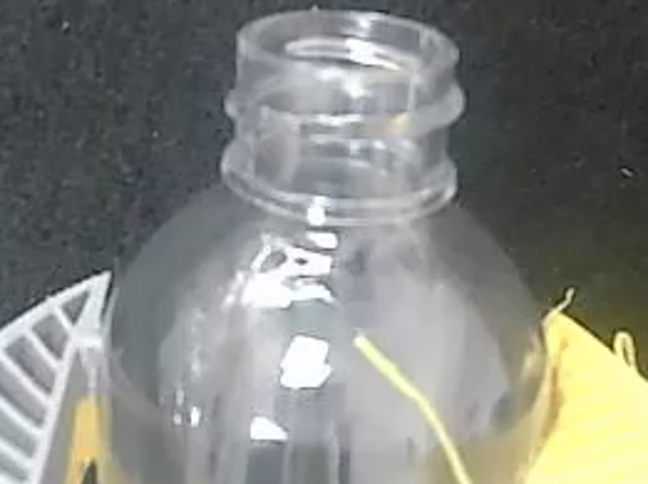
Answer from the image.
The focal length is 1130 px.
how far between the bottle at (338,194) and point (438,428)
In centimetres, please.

2.3cm

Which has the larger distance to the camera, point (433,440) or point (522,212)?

Point (522,212)

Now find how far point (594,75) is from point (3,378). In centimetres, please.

9.6cm

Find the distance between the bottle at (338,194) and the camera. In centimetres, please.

10.6cm

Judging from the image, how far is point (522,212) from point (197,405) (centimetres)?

7.7cm

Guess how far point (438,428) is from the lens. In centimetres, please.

10.2cm

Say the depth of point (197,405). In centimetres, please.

10.4cm

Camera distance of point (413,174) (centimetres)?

10.7cm

